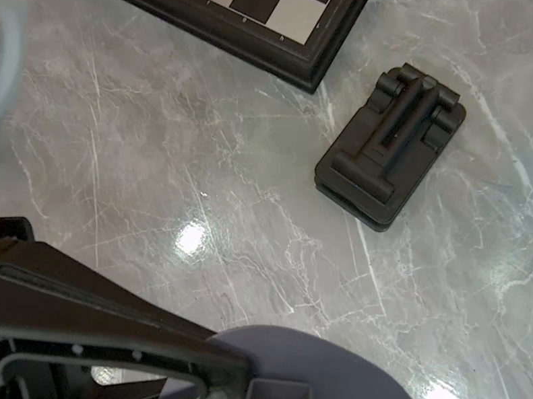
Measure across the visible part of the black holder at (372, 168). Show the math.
Real size ≈ 6.8 cm
Edges: (352, 117), (427, 170)
Size in pixels = √((427 - 352)² + (170 - 117)²) = 92 px
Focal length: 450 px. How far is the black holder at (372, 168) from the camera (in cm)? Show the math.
Distance = focal length × real size / size in pixels = 450 × 6.8 / 92 = 33.3 cm
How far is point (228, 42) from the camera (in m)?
0.39
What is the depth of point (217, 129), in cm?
39.1
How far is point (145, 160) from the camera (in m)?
0.40
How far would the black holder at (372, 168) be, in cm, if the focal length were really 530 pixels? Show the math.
Distance = focal length × real size / size in pixels = 530 × 6.8 / 92 = 39.2 cm
